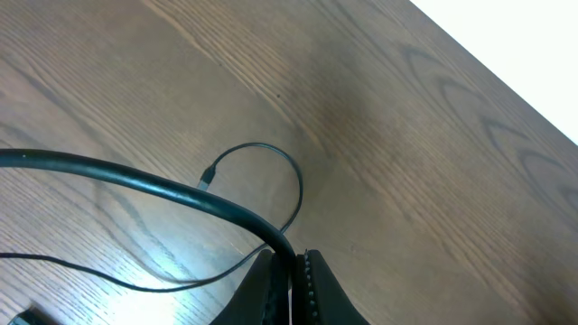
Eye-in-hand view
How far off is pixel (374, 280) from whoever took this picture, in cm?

43.2 centimeters.

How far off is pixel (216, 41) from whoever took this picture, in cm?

45.2 centimeters.

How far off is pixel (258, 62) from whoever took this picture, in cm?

46.0 centimeters.

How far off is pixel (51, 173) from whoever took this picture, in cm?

37.1 centimeters.

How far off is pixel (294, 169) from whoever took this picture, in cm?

43.9 centimeters.

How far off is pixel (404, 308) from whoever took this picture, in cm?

43.4 centimeters.

